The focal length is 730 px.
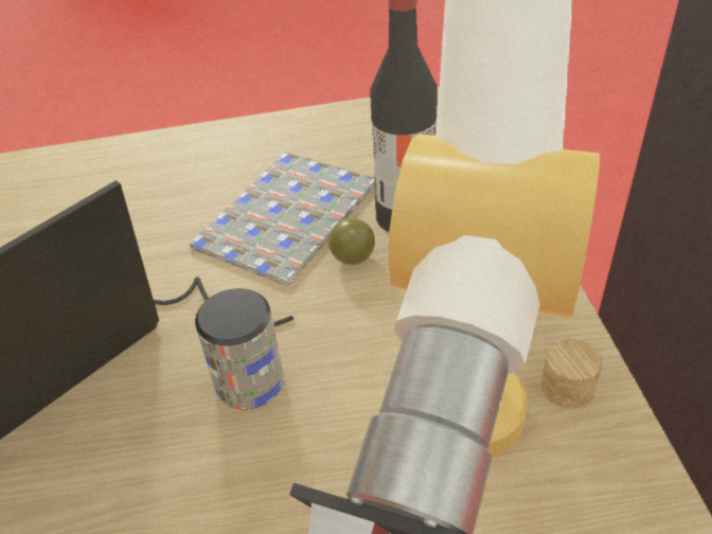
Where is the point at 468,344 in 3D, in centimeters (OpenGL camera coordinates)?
(5.0, -3.4, -32.4)

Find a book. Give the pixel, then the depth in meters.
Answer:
[283, 217], 0.948 meters

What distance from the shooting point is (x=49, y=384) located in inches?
29.15

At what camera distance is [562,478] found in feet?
2.208

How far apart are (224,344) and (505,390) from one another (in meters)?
0.271

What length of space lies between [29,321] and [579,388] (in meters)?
0.525

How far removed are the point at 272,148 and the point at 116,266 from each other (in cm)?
41.6

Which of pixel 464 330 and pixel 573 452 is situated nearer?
pixel 464 330

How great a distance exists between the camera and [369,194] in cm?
98.8

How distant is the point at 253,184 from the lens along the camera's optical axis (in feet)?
3.291

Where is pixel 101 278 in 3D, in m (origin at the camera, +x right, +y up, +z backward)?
(-0.256, -0.011, -0.716)

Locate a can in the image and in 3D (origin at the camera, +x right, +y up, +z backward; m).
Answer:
(241,348), at (-0.107, -0.076, -0.674)

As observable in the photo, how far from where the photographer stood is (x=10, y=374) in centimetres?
69.0

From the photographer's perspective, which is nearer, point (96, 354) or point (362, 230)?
point (96, 354)

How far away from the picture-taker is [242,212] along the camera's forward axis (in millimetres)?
961

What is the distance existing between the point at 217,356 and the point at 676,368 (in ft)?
3.218

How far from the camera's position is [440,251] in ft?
1.135

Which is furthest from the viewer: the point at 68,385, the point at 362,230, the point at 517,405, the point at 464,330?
the point at 362,230

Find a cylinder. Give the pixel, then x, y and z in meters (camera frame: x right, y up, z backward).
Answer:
[571,373], at (0.203, -0.100, -0.699)

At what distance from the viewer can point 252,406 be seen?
0.737m
